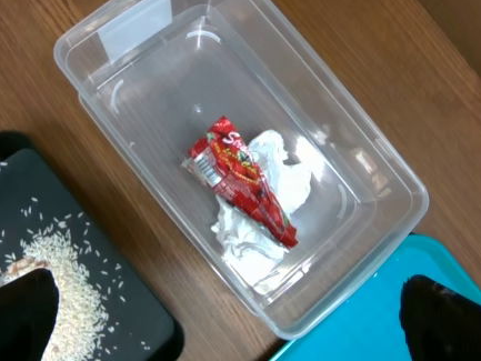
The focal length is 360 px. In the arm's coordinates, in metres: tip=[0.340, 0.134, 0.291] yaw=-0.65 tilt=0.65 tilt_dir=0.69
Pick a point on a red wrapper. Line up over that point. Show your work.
Red wrapper: at (221, 162)
Spot straight below the gripper: (181, 241)
Offset right in the image: about 0.031 m
Offset up in the image: about 0.075 m
Image right, in the arm's axes = (cos(yaw), sin(yaw)) = (cos(-0.65), sin(-0.65)) = (0.796, -0.605)
Image up, in the arm's axes = (-sin(yaw), cos(yaw)) = (0.605, 0.796)
Move = offset right * image right + offset up * image up = 0.031 * (0.796, -0.605) + 0.075 * (0.605, 0.796) = (0.070, 0.041) m
Target = tip + move = (0.340, 0.134) + (0.070, 0.041) = (0.410, 0.175) m
Length of the move = sqrt(0.070^2 + 0.041^2) = 0.081 m
Lined up already (within 0.02 m)? 0.081 >= 0.02, so no
